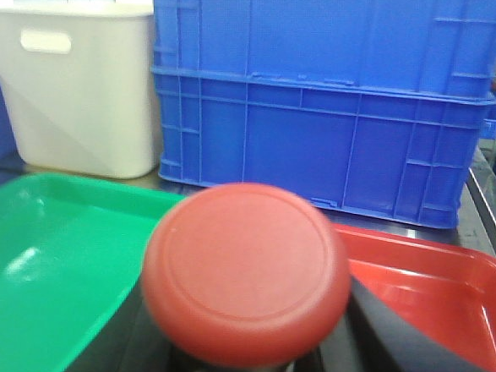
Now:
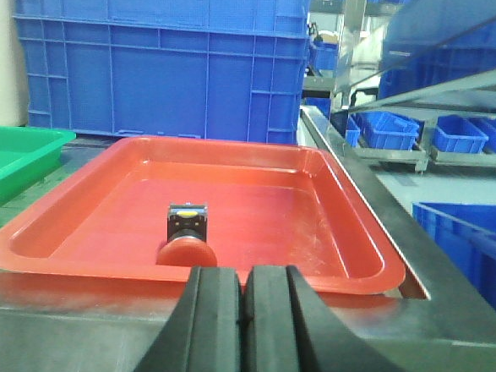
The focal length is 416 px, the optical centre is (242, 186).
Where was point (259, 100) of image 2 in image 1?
[416, 172]
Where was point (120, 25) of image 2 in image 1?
[259, 83]
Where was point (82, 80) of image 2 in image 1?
[215, 136]
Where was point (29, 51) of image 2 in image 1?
[164, 105]
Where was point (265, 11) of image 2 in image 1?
[438, 70]
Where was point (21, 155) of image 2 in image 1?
[153, 224]
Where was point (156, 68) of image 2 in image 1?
[295, 128]
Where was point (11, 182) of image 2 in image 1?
hidden
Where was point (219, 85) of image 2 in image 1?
[366, 151]
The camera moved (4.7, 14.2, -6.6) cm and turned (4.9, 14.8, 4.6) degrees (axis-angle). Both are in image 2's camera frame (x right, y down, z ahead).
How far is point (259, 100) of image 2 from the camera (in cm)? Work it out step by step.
Same point in image 1: (416, 172)
Lens distortion: small
Corrected for the turn = (416, 172) rotated by (-4.9, -14.8, -4.6) degrees = (300, 199)
Parallax in y = 199 − 100 = 99 px
Pixels from centre = 199 − 186 = 13 px
Depth = (focal length × move down − pixels from centre × move ahead) ÷ parallax = (416 × 14.2 − 13 × (-6.6)) ÷ 99 = (5907.2 − (-85.8)) ÷ 99 = 5993 ÷ 99 = 60.5 cm
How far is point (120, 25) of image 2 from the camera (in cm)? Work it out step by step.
Same point in image 1: (259, 83)
Lens distortion: small
Corrected for the turn = (259, 83) rotated by (-4.9, -14.8, -4.6) degrees = (144, 121)
Parallax in y = 121 − 25 = 96 px
Pixels from centre = 121 − 186 = -65 px
Depth = (focal length × move down − pixels from centre × move ahead) ÷ parallax = (416 × 14.2 − (-65) × (-6.6)) ÷ 96 = (5907.2 − 429) ÷ 96 = 5478.2 ÷ 96 = 57.1 cm
